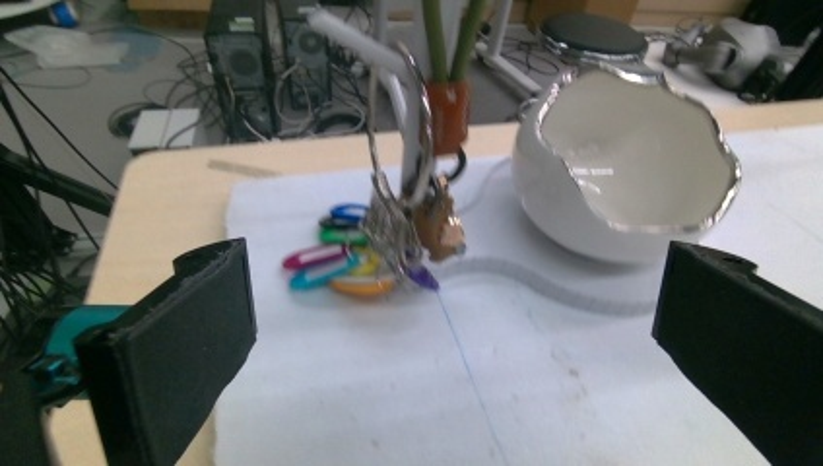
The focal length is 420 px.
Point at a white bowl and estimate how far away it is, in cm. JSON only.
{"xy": [627, 167], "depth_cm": 31.7}
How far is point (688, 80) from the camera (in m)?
2.071
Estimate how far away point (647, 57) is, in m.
2.234
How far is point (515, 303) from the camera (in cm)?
28.0
